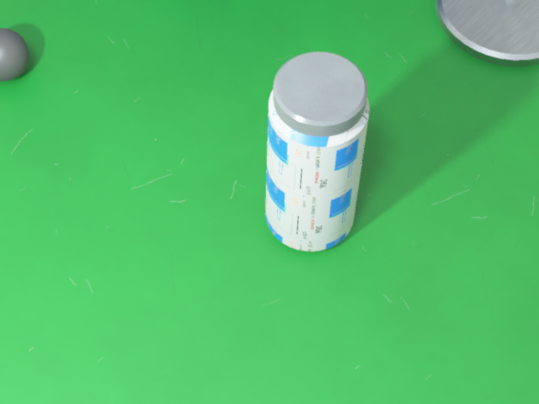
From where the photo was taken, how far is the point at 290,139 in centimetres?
74.2

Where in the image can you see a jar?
(315, 149)

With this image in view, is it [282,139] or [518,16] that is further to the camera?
[518,16]

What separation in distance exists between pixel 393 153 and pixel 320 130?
0.583ft

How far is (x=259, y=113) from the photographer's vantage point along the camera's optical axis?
0.915 meters

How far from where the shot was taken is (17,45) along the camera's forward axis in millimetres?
901

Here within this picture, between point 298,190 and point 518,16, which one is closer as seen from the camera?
point 298,190

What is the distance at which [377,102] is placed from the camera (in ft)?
3.026

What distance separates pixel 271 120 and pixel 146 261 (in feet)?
0.509

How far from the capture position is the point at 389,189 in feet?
2.885

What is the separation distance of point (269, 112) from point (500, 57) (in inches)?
10.16

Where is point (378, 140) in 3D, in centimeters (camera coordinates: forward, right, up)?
(90.3, 8.0, 4.5)

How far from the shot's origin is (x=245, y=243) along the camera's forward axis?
33.56 inches

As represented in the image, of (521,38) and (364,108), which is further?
(521,38)

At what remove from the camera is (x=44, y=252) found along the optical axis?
0.846 metres

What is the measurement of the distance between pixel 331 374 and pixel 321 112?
18.1cm

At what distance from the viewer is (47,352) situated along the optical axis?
0.804m

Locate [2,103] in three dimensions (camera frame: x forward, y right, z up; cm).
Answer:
(91.5, -19.9, 7.4)
